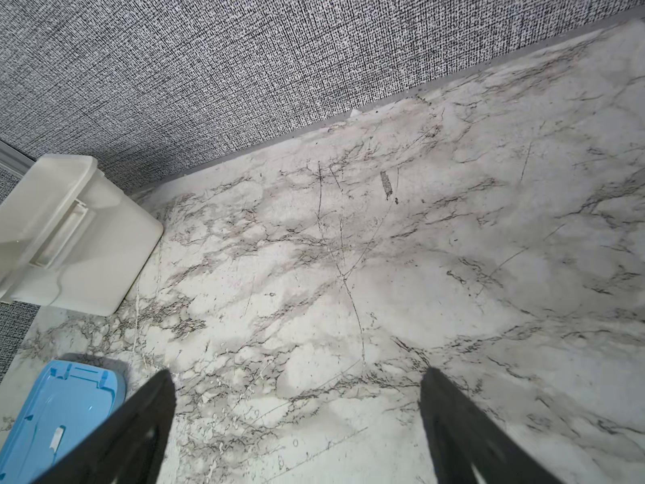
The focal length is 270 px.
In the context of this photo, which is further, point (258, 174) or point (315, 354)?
point (258, 174)

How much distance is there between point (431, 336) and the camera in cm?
27.5

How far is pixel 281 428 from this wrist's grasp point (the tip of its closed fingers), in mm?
235

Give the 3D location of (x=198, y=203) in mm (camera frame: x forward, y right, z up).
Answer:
(517, -250, 73)

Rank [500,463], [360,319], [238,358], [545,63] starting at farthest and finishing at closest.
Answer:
1. [545,63]
2. [238,358]
3. [360,319]
4. [500,463]

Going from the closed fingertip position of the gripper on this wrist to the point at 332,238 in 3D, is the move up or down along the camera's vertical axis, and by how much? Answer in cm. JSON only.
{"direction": "up", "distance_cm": 5.2}

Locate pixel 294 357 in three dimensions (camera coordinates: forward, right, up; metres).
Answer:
(0.312, -0.034, -0.124)

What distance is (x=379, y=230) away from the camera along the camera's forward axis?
1.129ft

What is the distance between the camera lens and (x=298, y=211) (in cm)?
40.8

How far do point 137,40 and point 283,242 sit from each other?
396 millimetres

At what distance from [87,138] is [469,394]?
0.821m

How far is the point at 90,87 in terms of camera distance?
46.7 cm

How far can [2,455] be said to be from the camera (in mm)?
395

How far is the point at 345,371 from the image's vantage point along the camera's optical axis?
288 millimetres

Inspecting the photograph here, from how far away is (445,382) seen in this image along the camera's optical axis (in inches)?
3.51

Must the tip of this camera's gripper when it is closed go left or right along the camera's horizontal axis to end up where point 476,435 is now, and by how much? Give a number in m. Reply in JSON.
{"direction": "right", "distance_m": 0.049}

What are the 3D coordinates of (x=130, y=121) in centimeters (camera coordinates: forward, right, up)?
(53.1, -41.4, 24.3)

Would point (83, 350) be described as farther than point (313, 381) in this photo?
Yes

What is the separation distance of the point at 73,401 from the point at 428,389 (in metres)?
0.566

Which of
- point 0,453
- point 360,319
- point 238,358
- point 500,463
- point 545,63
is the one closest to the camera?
point 500,463

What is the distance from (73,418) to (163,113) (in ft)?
1.714

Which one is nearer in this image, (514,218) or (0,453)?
(514,218)

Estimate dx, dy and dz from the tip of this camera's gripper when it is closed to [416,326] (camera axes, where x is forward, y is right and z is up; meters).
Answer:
(0.188, 0.103, -0.031)

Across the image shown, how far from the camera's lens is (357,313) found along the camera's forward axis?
30.9cm

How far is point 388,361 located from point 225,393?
0.198 meters

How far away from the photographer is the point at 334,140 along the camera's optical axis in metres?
0.446

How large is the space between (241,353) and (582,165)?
1.360ft
